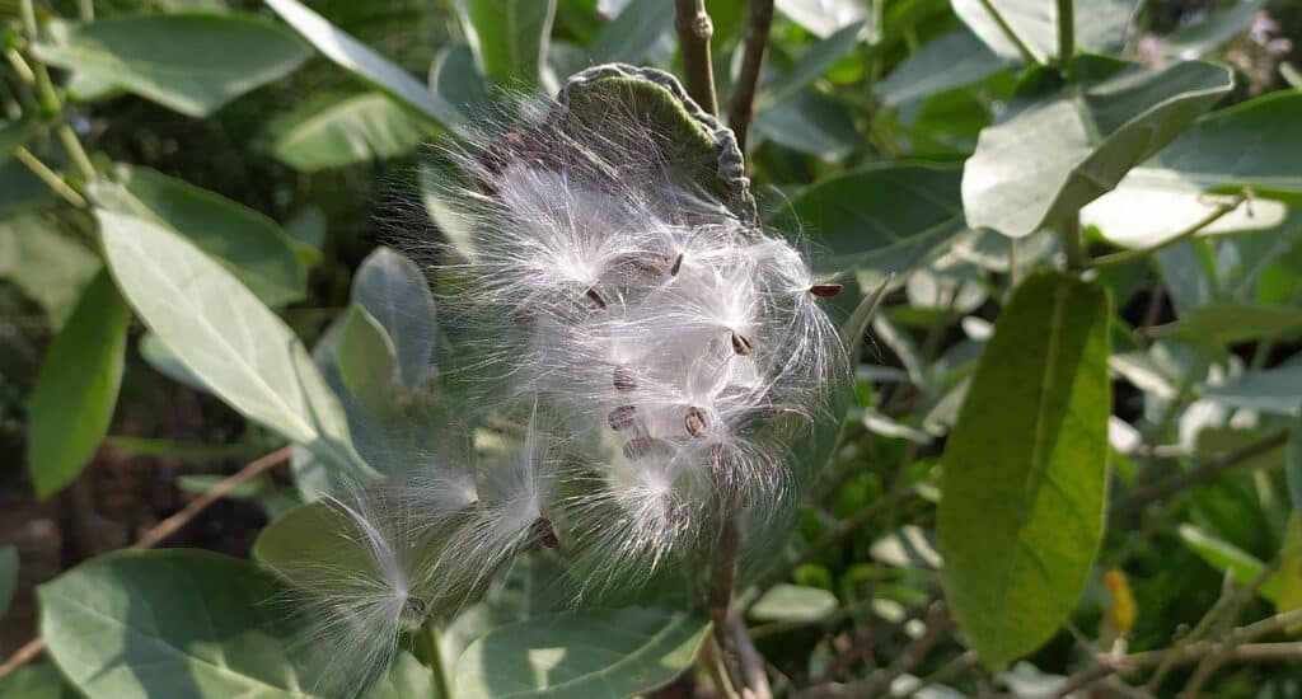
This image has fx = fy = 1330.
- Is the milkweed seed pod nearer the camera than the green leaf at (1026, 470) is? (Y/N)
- Y
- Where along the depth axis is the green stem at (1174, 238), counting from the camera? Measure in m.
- The depth is 0.355 m.
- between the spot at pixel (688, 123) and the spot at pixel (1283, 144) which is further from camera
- My answer is the spot at pixel (1283, 144).
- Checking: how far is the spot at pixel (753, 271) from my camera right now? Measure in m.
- The camera is 0.289 m from the spot at pixel (753, 271).
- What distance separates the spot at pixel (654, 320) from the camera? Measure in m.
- Looks like 0.284 m.
